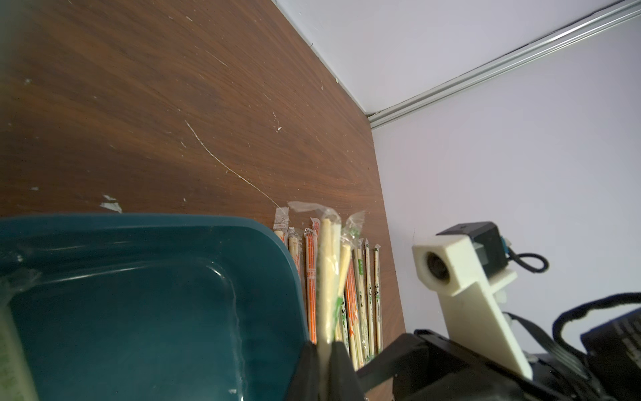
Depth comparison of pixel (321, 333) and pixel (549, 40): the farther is pixel (549, 40).
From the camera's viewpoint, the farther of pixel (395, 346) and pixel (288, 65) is pixel (288, 65).
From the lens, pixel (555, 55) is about 51.2 cm away.
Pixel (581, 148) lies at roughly 48.4 cm from the camera.
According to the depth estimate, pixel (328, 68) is 48.0 cm from the camera.
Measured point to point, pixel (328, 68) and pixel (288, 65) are 17.6 cm apart.
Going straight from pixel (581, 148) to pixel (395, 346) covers 63.8 cm.
